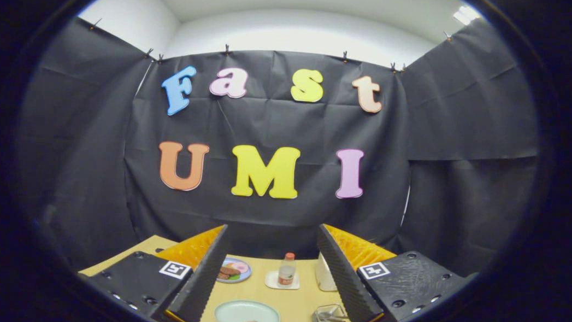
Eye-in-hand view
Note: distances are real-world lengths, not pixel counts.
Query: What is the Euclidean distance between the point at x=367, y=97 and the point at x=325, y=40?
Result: Approximately 25.7 inches.
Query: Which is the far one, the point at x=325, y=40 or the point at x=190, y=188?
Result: The point at x=325, y=40 is deeper.
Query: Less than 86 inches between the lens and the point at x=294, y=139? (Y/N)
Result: Y
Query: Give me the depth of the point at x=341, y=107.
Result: Roughly 37.4 inches from the viewpoint.
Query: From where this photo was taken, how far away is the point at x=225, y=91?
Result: Looks like 35.8 inches.
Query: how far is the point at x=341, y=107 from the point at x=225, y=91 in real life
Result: About 27.0 inches, straight-line.
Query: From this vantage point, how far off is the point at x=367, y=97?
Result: Approximately 38.1 inches.
